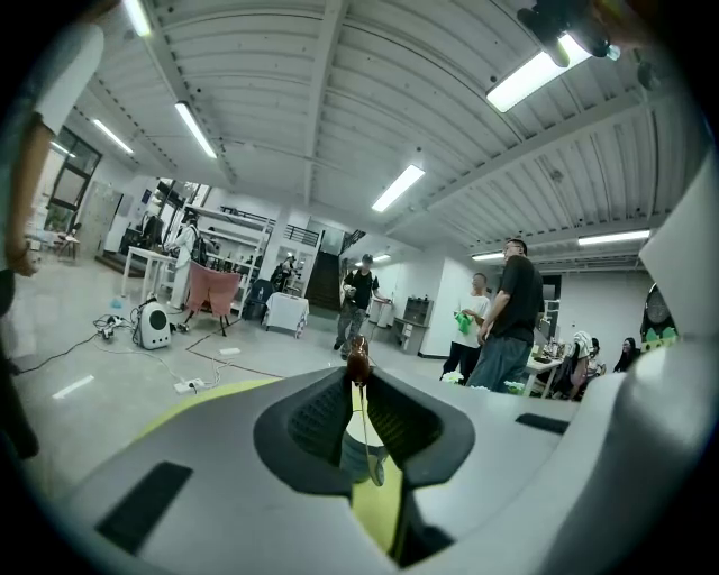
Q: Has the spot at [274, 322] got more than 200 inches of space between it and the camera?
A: no
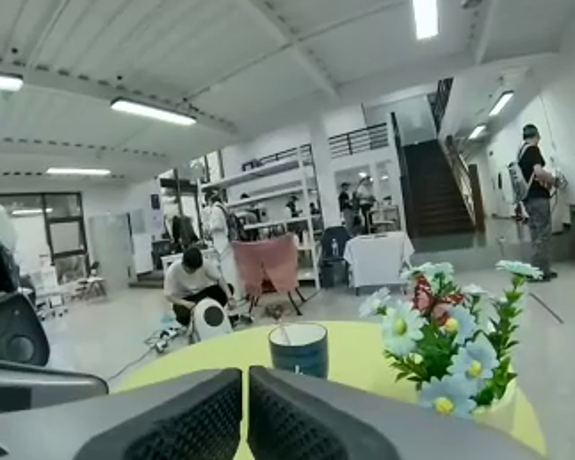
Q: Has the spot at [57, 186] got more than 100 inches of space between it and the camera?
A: yes
